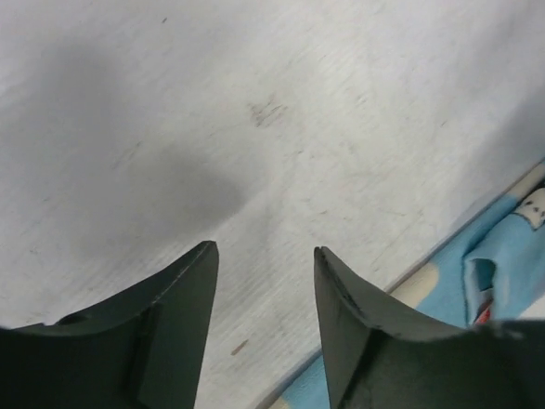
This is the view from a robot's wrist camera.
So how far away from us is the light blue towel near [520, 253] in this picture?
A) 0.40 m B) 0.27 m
B
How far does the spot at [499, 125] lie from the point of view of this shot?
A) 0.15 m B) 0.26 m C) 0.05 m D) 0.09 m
B
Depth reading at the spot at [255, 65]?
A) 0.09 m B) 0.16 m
B
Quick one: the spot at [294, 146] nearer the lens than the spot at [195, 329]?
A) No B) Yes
A
